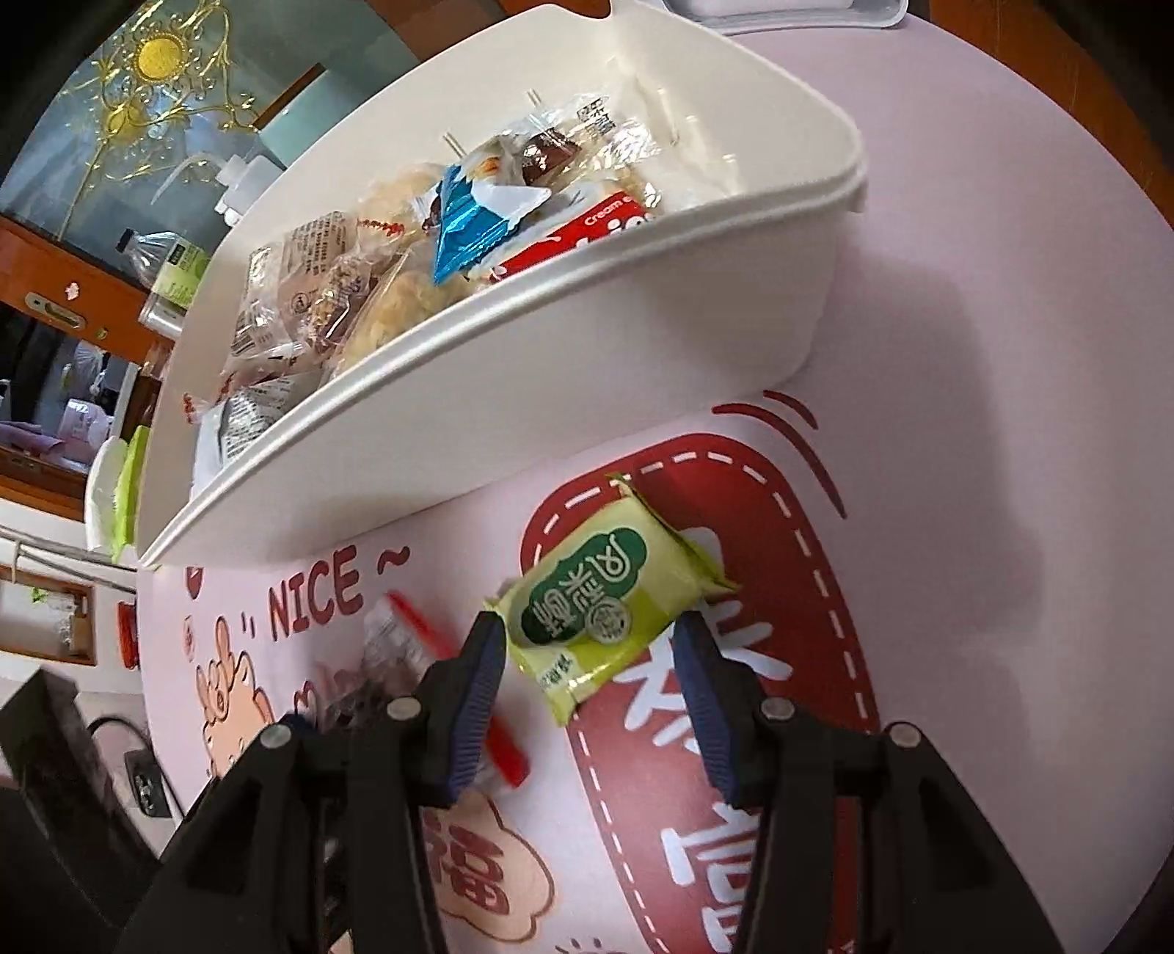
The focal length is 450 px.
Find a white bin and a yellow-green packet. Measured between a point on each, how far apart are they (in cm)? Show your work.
White bin: at (674, 316), depth: about 8.5 cm
Yellow-green packet: at (588, 607), depth: about 12.4 cm
Gap across the image: about 6.9 cm
Depth gap = 12.4 - 8.5 = 3.9 cm
Straight-line distance = sqrt(gap across the image^2 + depth gap^2) = sqrt(6.9^2 + 3.9^2) = 7.9 cm
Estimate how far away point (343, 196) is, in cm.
21.6
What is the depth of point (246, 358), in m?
0.193
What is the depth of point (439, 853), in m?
0.142
